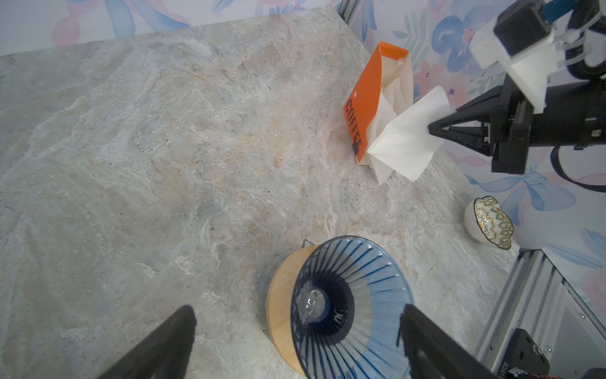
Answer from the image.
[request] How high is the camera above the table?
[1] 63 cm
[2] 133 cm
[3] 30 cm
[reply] [3] 30 cm
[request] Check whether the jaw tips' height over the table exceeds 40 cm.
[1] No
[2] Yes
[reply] [1] No
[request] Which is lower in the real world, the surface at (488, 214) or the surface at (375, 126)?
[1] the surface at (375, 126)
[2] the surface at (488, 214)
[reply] [2] the surface at (488, 214)
